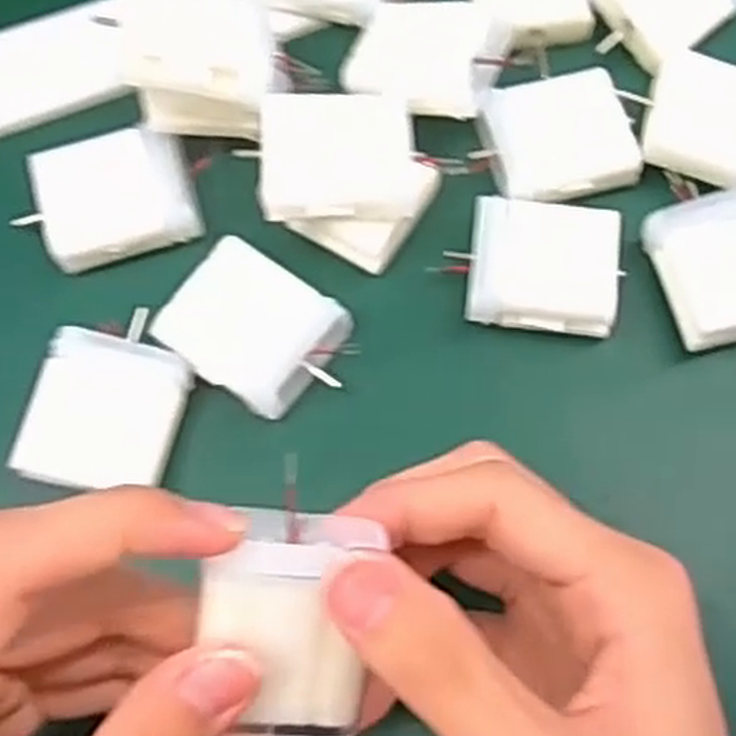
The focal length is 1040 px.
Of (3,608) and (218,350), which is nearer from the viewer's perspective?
(3,608)

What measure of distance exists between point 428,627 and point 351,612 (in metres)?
0.02

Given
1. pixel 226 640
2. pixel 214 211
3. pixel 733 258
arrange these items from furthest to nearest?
pixel 214 211
pixel 733 258
pixel 226 640

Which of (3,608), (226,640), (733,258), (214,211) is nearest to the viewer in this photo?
(3,608)

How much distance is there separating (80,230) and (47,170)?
2.4cm

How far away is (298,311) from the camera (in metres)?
0.34

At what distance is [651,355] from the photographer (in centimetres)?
34.2

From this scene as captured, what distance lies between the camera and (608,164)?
13.91 inches

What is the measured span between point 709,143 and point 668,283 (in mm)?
53

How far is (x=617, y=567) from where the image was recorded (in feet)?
0.80

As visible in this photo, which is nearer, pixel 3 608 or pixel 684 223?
pixel 3 608

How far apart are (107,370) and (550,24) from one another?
0.20m

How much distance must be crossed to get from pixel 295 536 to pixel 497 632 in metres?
0.08

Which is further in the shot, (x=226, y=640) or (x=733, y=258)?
(x=733, y=258)

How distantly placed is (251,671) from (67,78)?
242mm

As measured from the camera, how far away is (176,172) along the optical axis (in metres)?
0.36

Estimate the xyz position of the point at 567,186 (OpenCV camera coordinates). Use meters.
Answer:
(0.069, -0.063, 0.356)

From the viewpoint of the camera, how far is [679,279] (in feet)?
1.10

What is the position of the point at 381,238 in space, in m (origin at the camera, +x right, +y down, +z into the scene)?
(0.005, -0.042, 0.344)

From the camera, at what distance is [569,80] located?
1.190 feet

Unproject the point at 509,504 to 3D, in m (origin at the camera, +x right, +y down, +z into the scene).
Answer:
(0.034, 0.033, 0.250)

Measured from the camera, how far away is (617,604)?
0.792ft

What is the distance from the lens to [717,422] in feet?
1.12
